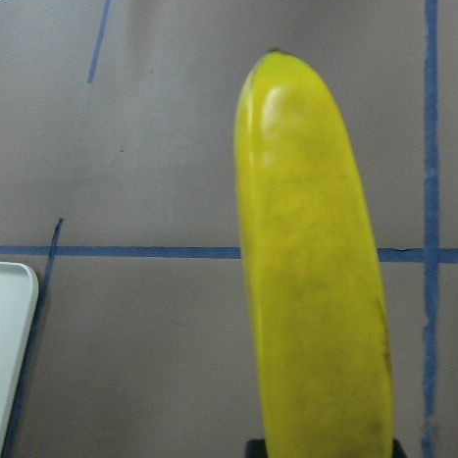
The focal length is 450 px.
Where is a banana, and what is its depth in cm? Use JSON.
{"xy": [318, 316], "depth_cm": 11.1}
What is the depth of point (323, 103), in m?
0.124
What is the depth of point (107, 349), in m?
0.429
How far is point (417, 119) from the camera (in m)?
0.348
